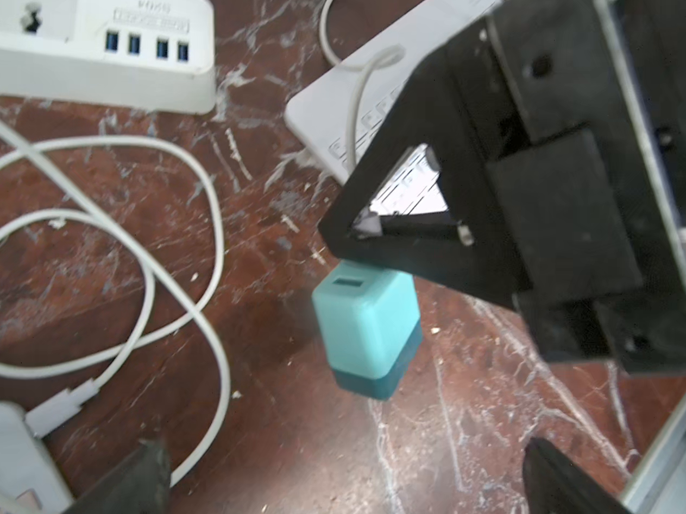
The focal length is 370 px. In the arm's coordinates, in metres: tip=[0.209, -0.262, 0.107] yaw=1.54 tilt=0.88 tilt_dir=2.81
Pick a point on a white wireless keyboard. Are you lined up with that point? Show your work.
White wireless keyboard: pixel (316, 109)
Spot straight below the gripper: (278, 429)
Offset right in the picture ~ 0.011 m
Offset up in the picture ~ 0.175 m
Picture right, in the arm's axes = (cos(yaw), sin(yaw)) = (cos(1.54), sin(1.54)) = (0.031, 1.000)
Picture up, in the arm's axes = (-sin(yaw), cos(yaw)) = (-1.000, 0.031)
Move = offset right * picture right + offset up * picture up = 0.011 * (0.031, 1.000) + 0.175 * (-1.000, 0.031) = (-0.175, 0.016) m
New position = tip + move = (0.209, -0.262) + (-0.175, 0.016) = (0.034, -0.246) m
Length of the move = sqrt((-0.175)**2 + 0.016**2) = 0.176 m
Lined up (within 0.02 m)? 0.176 >= 0.02, so no
